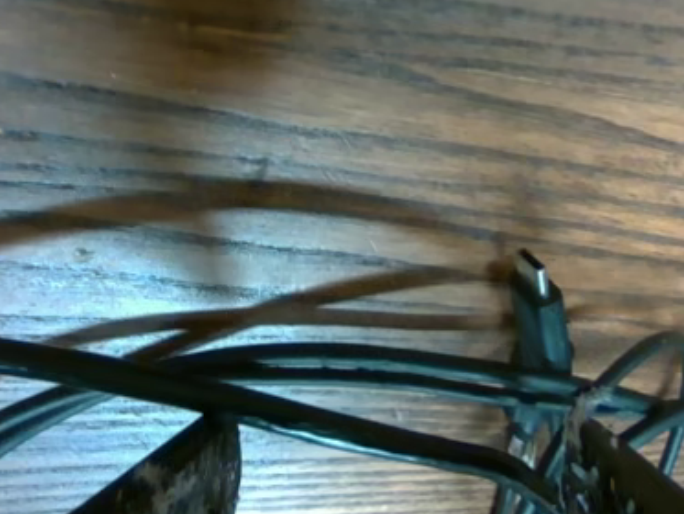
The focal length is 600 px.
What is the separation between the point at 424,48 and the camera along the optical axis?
0.308ft

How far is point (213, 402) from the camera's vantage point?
10.5cm

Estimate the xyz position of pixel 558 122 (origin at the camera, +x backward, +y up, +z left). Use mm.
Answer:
(-104, 25, -39)

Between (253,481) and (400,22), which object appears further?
(253,481)

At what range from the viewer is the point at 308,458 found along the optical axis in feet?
0.454

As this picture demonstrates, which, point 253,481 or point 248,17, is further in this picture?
point 253,481

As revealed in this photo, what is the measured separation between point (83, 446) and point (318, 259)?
61 mm

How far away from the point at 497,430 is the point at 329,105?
9.2cm

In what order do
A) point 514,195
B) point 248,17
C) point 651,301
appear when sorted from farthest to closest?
1. point 651,301
2. point 514,195
3. point 248,17

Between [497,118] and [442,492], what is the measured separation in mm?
99

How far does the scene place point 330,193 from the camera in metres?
0.105

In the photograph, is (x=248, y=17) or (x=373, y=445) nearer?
(x=248, y=17)

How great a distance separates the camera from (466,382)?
131mm

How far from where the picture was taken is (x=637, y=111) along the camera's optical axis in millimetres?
105

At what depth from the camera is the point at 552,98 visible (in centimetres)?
10.1

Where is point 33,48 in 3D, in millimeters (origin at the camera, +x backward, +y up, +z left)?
(-86, 29, 42)

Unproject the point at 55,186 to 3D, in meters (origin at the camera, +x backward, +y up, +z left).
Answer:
(-0.097, 0.011, 0.044)

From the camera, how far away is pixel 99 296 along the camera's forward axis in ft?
0.356

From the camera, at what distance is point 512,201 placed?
11.1 centimetres

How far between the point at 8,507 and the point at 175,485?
0.256 feet

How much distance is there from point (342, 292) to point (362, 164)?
27mm

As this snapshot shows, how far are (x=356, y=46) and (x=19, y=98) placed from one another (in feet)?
0.162

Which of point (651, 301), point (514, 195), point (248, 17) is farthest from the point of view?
point (651, 301)
